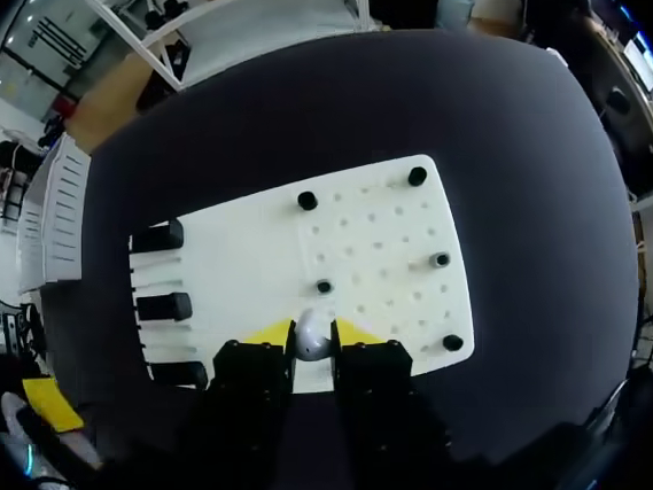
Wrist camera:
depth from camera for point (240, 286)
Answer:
173 millimeters
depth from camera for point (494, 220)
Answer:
158 millimeters
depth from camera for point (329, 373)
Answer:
157 millimeters
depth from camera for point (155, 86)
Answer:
1037 millimeters
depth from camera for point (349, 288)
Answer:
163 millimeters
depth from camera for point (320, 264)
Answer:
167 millimeters
